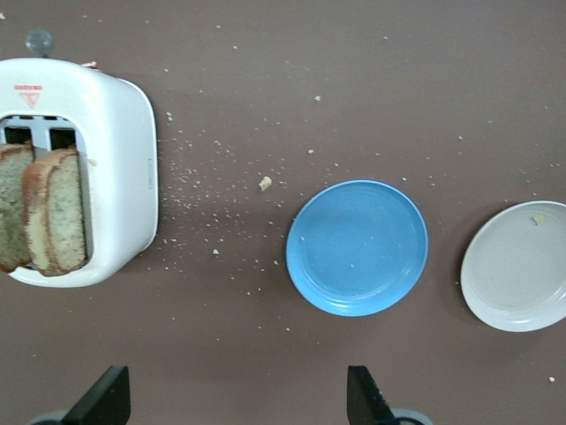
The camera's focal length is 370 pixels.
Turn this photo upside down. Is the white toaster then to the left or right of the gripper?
Right.
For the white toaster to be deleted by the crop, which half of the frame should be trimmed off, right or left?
Left.
